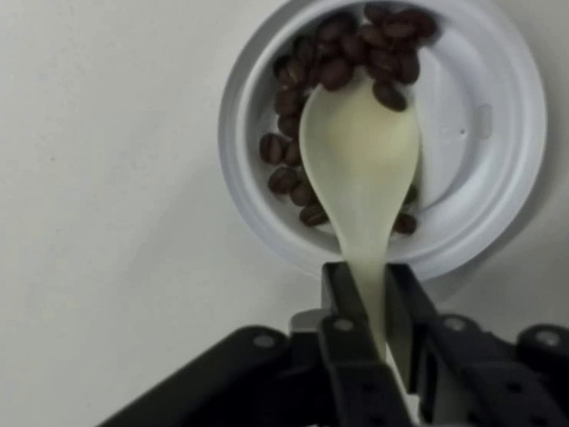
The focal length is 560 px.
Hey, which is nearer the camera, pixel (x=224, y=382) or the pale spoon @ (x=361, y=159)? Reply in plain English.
Pixel (x=224, y=382) is closer to the camera.
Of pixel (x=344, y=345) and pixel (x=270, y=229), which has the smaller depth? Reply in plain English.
That's pixel (x=344, y=345).
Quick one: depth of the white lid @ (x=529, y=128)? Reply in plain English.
17.2 centimeters.
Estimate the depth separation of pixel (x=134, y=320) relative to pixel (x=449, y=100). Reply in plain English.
Depth difference is 4.0 centimeters.
